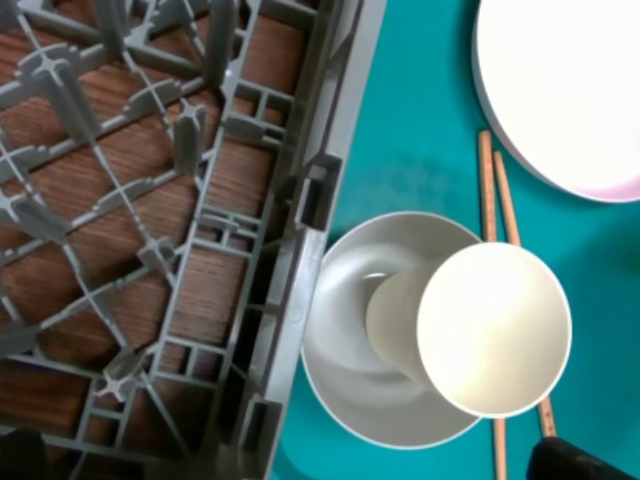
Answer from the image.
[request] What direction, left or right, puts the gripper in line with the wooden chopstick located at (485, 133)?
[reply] Right.
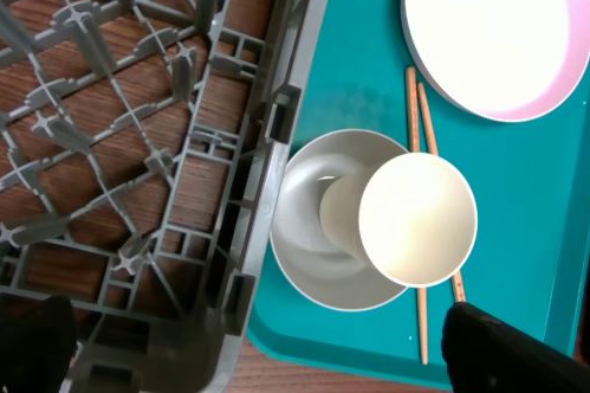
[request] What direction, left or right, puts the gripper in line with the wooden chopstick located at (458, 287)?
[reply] Right.
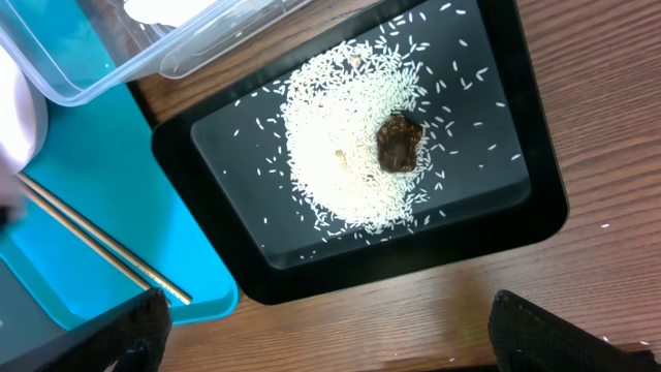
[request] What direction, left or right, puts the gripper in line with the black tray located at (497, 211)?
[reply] Right.
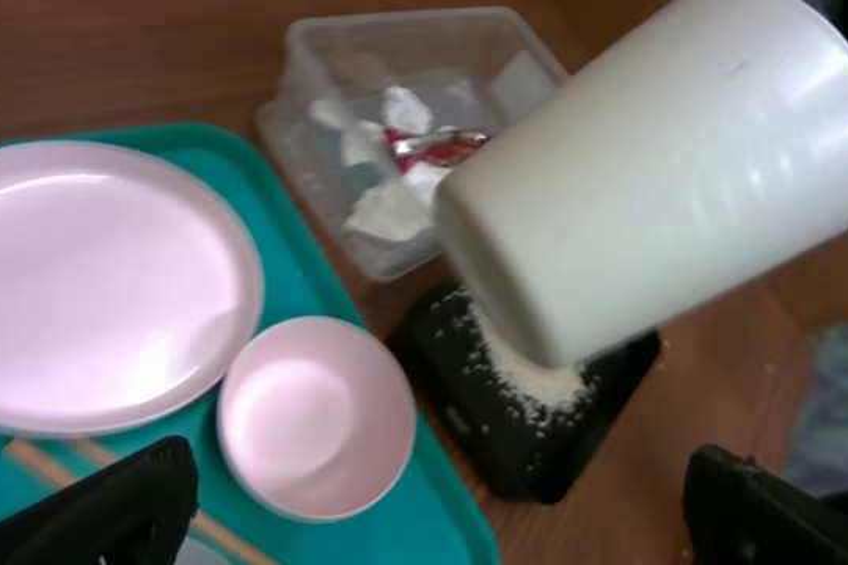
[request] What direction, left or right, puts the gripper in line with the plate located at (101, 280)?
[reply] Left.
